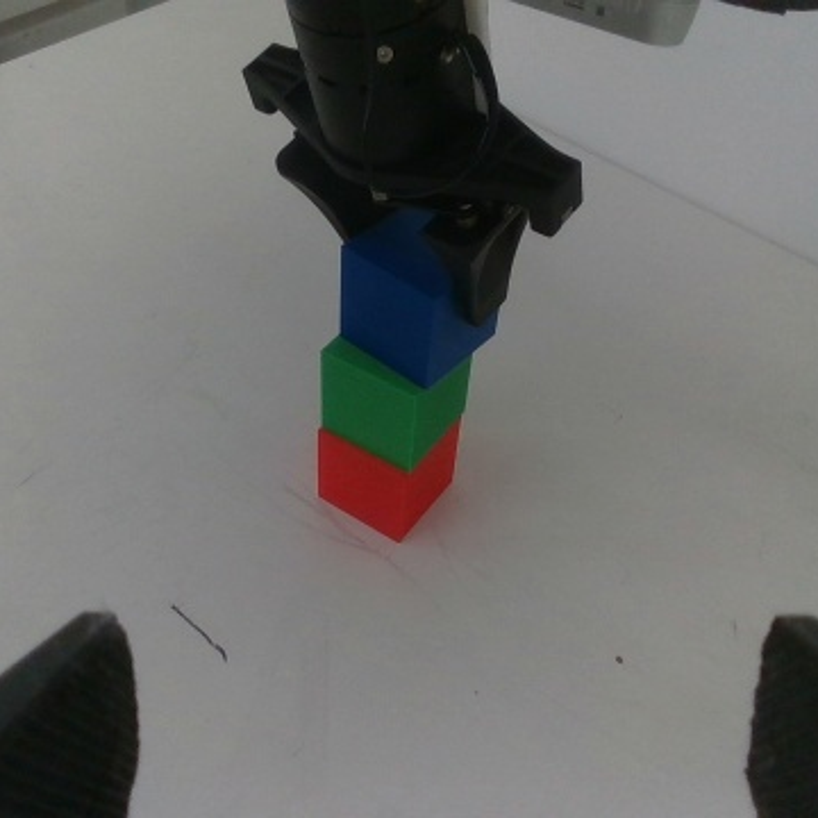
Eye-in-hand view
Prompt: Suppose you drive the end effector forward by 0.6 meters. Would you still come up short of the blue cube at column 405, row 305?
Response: nope

